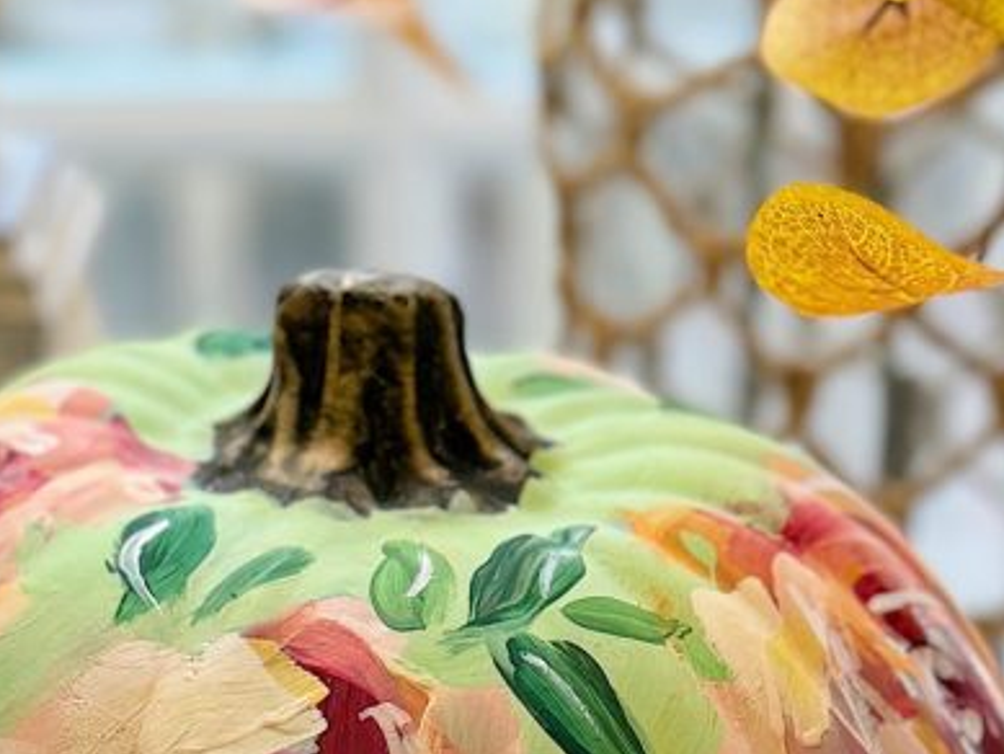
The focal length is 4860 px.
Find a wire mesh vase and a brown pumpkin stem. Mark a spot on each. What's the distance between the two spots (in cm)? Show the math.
Wire mesh vase: at (987, 174), depth: about 112.1 cm
Brown pumpkin stem: at (372, 404), depth: about 77.6 cm
Offset in the image plane: about 15.6 cm
Depth offset = 112.1 - 77.6 = 34.5 cm
Total distance = sqrt(offset in the image plane^2 + depth offset^2) = sqrt(15.6^2 + 34.5^2) = 37.9 cm
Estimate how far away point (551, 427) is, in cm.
82.1
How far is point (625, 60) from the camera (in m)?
1.09
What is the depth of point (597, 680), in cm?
74.1
